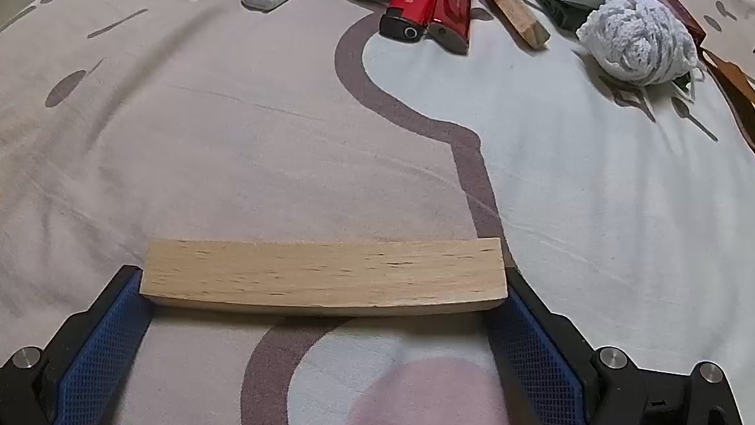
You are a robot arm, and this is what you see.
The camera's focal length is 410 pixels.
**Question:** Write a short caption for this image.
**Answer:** Wooden block between gripper fingers

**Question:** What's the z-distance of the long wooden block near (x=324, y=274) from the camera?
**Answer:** about 9.7 cm

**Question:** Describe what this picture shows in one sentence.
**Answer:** A gripper with blue-padded fingers is around a light wooden block above a patterned cloth, with red items, another piece of wood and a ball of white yarn near the top edge.

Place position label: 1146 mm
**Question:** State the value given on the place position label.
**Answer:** 1146 mm

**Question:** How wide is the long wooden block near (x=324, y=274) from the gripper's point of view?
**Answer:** about 1.8 cm

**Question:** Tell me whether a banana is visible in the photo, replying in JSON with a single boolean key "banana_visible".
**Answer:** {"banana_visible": false}

